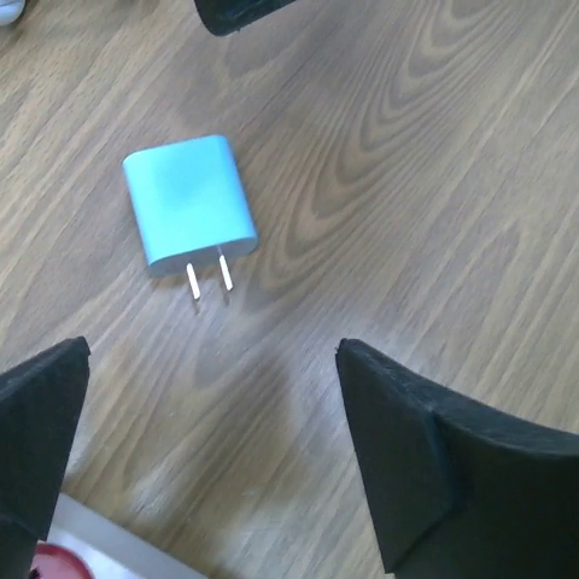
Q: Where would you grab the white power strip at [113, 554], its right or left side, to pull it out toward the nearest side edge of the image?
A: left
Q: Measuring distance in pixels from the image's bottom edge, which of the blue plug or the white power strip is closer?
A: the white power strip
